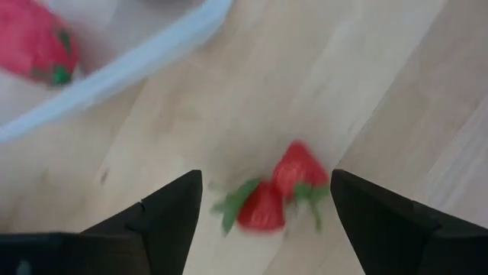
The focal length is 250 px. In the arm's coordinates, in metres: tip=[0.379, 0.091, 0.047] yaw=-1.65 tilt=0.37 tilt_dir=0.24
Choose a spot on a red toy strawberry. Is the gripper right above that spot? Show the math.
Red toy strawberry: at (252, 205)
Going straight down, the gripper lands at: (270, 173)
Offset right in the image ≈ -0.011 m
Offset up in the image ≈ -0.017 m
Image right, in the arm's axes = (cos(yaw), sin(yaw)) = (cos(-1.65), sin(-1.65)) = (-0.079, -0.997)
Image up, in the arm's axes = (-sin(yaw), cos(yaw)) = (0.997, -0.079)
Move = offset right · image right + offset up · image up = -0.011 · (-0.079, -0.997) + (-0.017) · (0.997, -0.079) = (-0.016, 0.012) m
New position = tip + move = (0.379, 0.091) + (-0.016, 0.012) = (0.363, 0.103) m
Distance to move = √((-0.016)² + 0.012²) = 0.02000 m
Lined up (within 0.02 m)? 0.02000 ≥ 0.02, so no
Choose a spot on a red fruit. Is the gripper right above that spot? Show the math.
Red fruit: at (299, 169)
Going straight down, the gripper lands at: (270, 173)
Offset right in the image ≈ 0.016 m
Offset up in the image ≈ 0.003 m
Image right, in the arm's axes = (cos(yaw), sin(yaw)) = (cos(-1.65), sin(-1.65)) = (-0.079, -0.997)
Image up, in the arm's axes = (-sin(yaw), cos(yaw)) = (0.997, -0.079)
Move = offset right · image right + offset up · image up = 0.016 · (-0.079, -0.997) + 0.003 · (0.997, -0.079) = (0.002, -0.016) m
New position = tip + move = (0.379, 0.091) + (0.002, -0.016) = (0.381, 0.075) m
Distance to move = √(0.002² + (-0.016)²) = 0.016 m
Lined up (within 0.02 m)? 0.016 < 0.02, so yes
